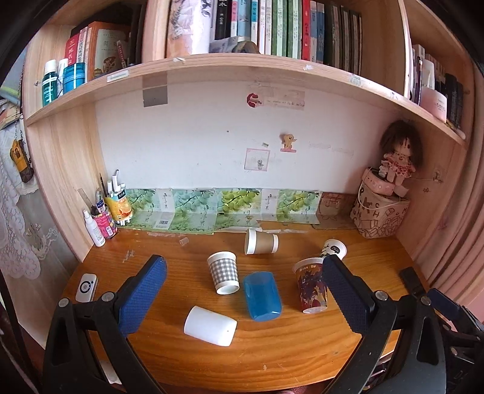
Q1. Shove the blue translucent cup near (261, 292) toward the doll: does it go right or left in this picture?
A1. right

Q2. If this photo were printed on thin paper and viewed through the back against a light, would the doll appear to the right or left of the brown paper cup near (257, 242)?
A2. left

